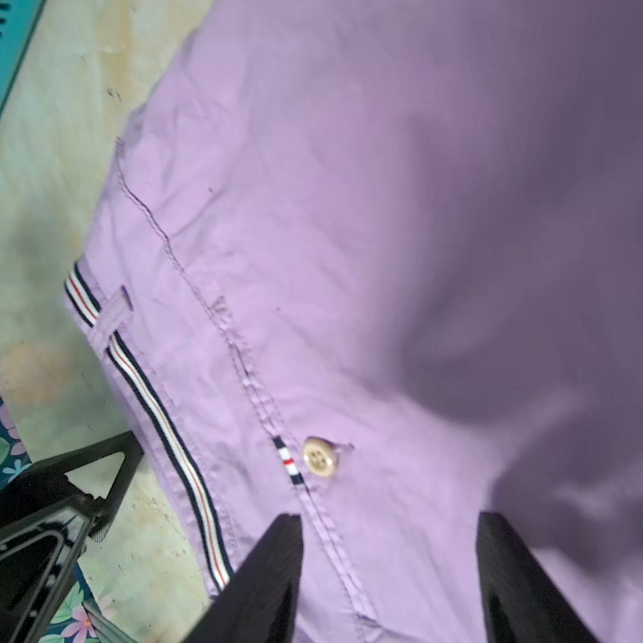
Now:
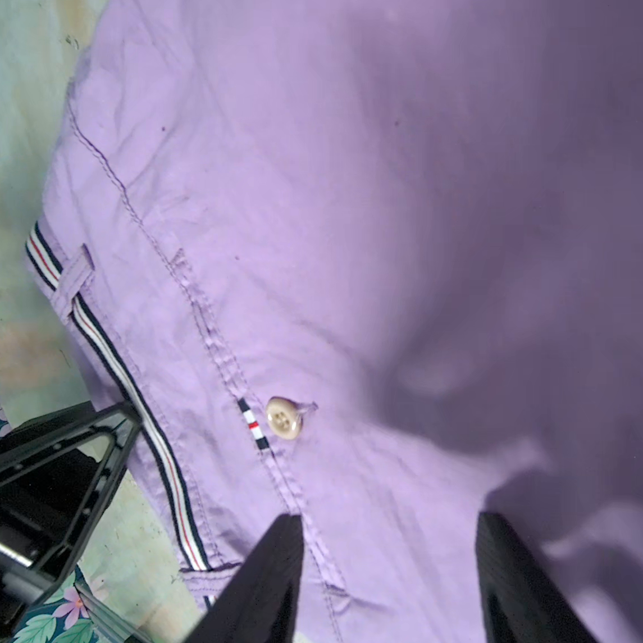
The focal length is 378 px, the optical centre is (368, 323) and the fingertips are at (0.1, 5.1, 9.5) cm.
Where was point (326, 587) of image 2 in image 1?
[358, 617]
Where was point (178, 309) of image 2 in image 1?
[216, 350]
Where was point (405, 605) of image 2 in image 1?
[438, 637]
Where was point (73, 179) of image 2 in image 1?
[117, 229]
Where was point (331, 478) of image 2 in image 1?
[365, 515]
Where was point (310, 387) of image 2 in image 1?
[347, 429]
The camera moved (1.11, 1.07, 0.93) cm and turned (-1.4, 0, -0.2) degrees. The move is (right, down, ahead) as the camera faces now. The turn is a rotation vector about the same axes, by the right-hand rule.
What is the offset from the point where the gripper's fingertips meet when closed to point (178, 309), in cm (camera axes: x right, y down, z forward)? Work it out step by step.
Same point in image 1: (216, 350)
Lens distortion: small
Corrected for the turn = (216, 350) rotated by (1.4, 0, 0.2) degrees = (216, 340)
Shift in x = 216 - 178 = 38 px
Pixels from centre = 216 - 368 = -152 px
Depth = (focal length * move right - pixels from centre * move ahead) / shift = (378 * 1.11 - (-152) * 0.93) / 38 = (419.58 - (-141.36)) / 38 = 560.94 / 38 = 14.8 cm
Right of the camera = (x - centre x) * depth / focal length = (178 - 368) * 14.8 / 378 = -7.4 cm
Down from the camera = (y - centre y) * depth / focal length = (309 - 323) * 14.8 / 378 = -0.5 cm
From the fingertips = (right, down, depth) - fingertips = (-7.4, -0.5, 14.8) - (0.1, 5.1, 9.5) = (-7.5, -5.6, 5.3) cm
Between the fingers? no
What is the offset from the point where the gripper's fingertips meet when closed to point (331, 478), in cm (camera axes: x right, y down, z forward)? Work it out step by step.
Same point in image 1: (365, 515)
Lens distortion: small
Corrected for the turn = (365, 515) rotated by (1.4, 0, 0.2) degrees = (364, 504)
Shift in x = 364 - 331 = 33 px
Pixels from centre = 364 - 368 = -4 px
Depth = (focal length * move right - pixels from centre * move ahead) / shift = (378 * 1.11 - (-4) * 0.93) / 33 = (419.58 - (-3.72)) / 33 = 423.3 / 33 = 12.8 cm
Right of the camera ≈ -1.3 cm
Down from the camera ≈ 4.9 cm
From the fingertips = (right, down, depth) - fingertips = (-1.3, 4.9, 12.8) - (0.1, 5.1, 9.5) = (-1.4, -0.2, 3.3) cm
Between the fingers? no
